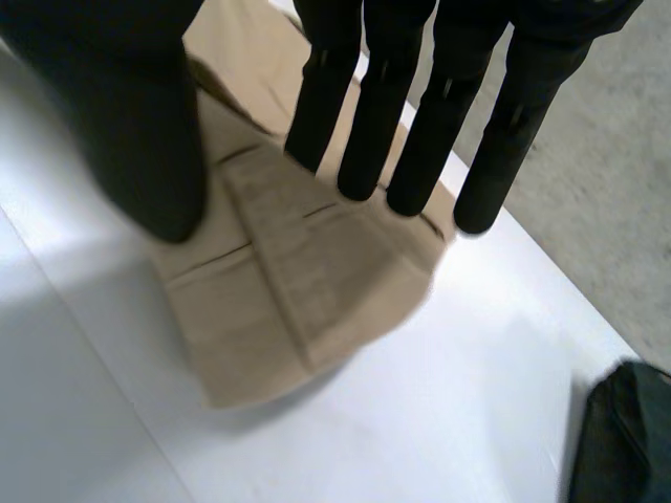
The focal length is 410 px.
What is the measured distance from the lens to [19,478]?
139 mm

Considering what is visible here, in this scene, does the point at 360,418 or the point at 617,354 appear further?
the point at 617,354

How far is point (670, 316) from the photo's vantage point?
50.6 cm

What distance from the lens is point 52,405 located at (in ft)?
0.51

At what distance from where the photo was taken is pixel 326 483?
0.20m

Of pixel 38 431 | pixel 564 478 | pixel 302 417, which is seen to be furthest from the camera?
pixel 564 478

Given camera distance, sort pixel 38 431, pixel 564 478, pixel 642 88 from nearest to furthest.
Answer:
pixel 38 431, pixel 564 478, pixel 642 88

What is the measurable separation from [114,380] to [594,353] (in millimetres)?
469

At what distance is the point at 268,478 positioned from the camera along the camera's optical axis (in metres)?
0.18

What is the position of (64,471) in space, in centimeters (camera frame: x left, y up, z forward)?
(9.6, -8.0, 14.6)

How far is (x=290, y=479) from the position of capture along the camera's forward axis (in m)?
0.19

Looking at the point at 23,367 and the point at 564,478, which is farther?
the point at 564,478

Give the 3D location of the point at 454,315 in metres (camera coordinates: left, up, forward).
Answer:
(-0.097, -0.054, 0.326)

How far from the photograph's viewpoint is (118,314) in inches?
7.27

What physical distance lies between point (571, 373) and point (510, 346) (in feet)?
0.30

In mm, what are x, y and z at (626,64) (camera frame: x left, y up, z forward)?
(-334, 209, 464)

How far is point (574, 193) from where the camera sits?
52.5 cm

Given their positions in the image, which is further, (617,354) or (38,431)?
(617,354)

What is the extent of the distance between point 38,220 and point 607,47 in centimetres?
57.4

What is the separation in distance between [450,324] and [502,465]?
99 millimetres

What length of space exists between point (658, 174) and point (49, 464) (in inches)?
23.79

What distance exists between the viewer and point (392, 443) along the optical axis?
22.9 centimetres

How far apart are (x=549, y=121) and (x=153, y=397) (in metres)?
0.54
